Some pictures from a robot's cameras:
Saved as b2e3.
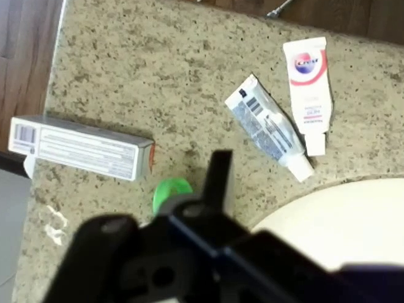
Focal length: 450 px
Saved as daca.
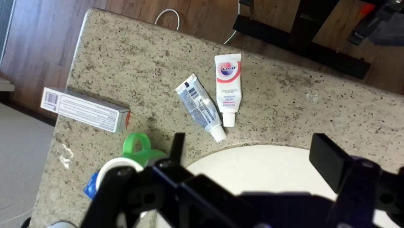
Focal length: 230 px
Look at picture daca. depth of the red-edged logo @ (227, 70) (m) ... 0.321
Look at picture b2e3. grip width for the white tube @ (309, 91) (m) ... 0.035
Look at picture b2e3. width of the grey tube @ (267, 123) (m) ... 0.038
